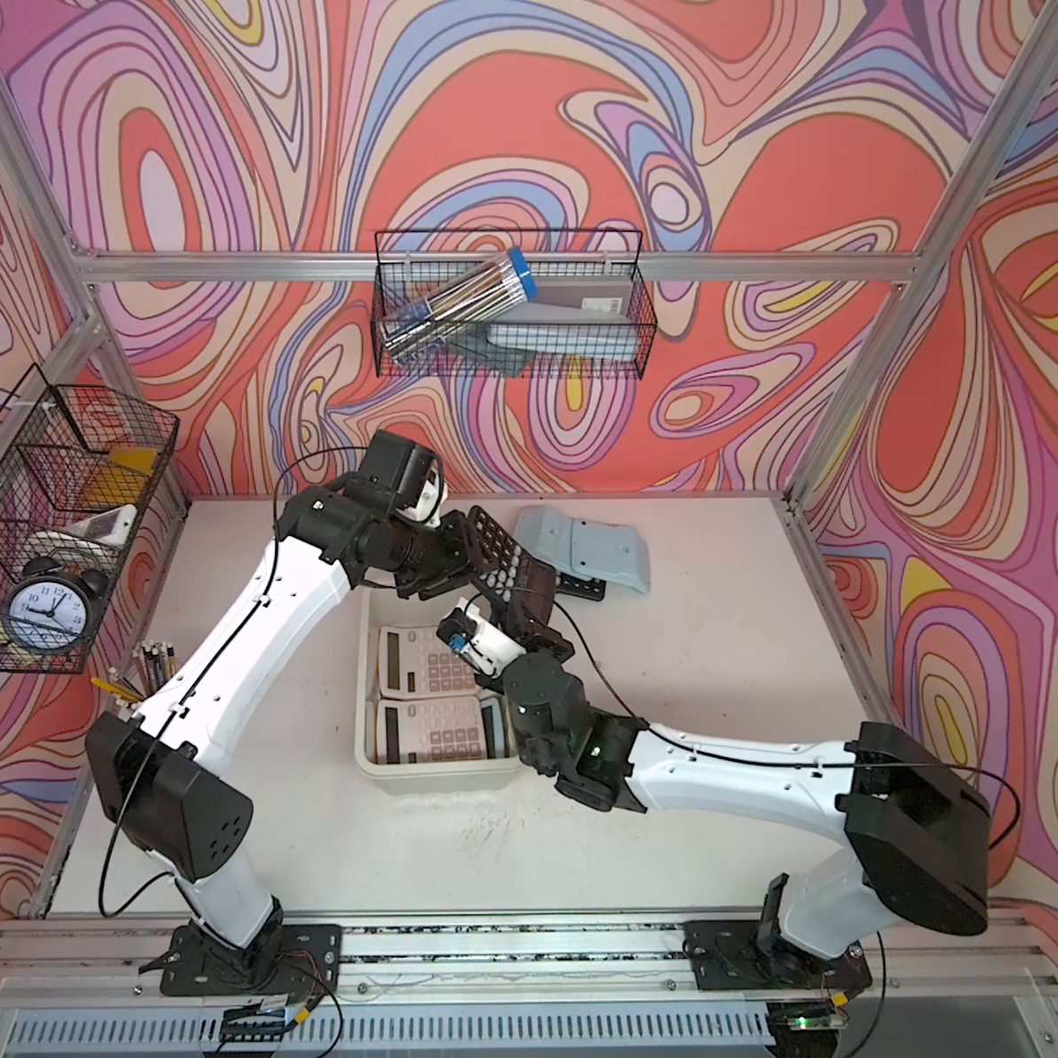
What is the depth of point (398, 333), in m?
0.83
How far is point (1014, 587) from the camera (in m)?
0.77
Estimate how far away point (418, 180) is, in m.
0.86
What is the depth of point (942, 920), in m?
0.44
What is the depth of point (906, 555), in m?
0.96
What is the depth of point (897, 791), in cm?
49.4
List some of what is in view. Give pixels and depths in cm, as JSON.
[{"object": "yellow item in basket", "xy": [120, 480], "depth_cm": 79.6}, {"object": "black alarm clock", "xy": [51, 610], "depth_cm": 68.7}, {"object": "white device in basket", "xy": [113, 526], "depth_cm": 74.1}, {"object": "clear tube of pencils", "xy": [486, 293], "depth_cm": 79.9}, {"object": "grey white box in basket", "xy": [567, 315], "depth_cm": 89.9}, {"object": "aluminium base rail", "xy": [408, 989], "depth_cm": 73.5}]
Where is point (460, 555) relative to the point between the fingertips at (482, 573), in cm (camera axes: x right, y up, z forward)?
-2.6, 2.1, -10.3
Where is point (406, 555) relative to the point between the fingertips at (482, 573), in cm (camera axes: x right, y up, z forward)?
-7.8, 2.1, -13.7
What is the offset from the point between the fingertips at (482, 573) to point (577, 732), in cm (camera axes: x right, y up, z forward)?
8.4, -14.6, -15.2
